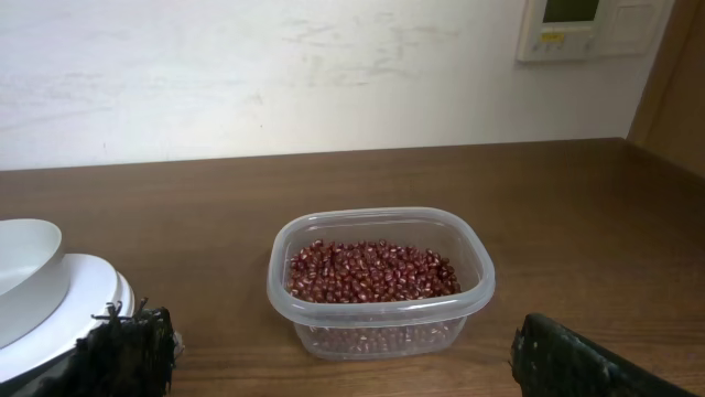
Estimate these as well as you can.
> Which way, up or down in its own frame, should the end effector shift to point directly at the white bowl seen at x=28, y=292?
Down.
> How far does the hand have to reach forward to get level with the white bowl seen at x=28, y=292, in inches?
4.7 inches.
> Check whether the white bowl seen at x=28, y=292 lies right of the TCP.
No.
